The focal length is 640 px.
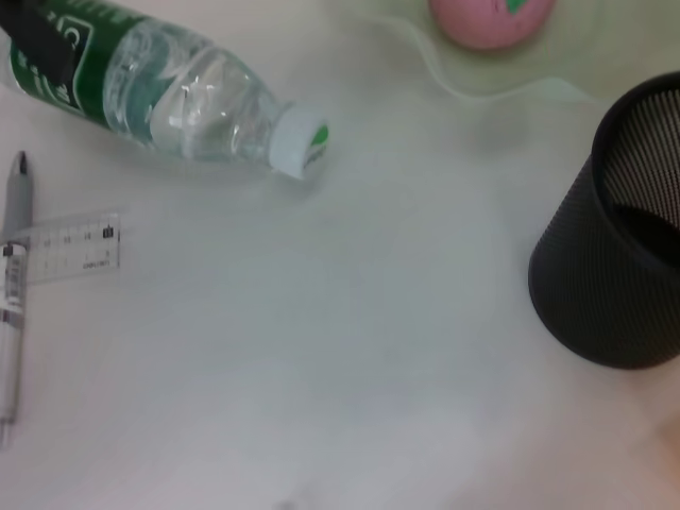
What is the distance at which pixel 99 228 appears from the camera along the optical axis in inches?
12.55

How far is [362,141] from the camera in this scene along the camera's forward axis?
1.089 ft

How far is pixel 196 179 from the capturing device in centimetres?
32.8

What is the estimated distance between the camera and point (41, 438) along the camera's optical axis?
28.0cm

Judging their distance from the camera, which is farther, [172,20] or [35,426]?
[172,20]

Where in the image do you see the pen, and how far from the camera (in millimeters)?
[14, 307], 295 millimeters

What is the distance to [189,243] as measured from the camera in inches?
12.35

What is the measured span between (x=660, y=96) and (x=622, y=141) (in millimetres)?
25

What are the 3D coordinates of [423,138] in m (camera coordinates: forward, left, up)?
(0.331, -0.039, 0.060)

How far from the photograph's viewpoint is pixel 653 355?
0.256 meters

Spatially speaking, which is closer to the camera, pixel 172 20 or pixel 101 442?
pixel 101 442

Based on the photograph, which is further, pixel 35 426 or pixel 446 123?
pixel 446 123

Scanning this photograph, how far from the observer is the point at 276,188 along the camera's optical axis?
1.061 ft

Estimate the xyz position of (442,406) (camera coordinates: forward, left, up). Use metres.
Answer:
(0.277, -0.041, -0.065)

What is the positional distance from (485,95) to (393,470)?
19.4 centimetres

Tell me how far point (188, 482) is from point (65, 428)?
0.060 meters

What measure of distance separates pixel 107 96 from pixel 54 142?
0.210 feet

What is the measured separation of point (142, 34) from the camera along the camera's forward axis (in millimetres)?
294
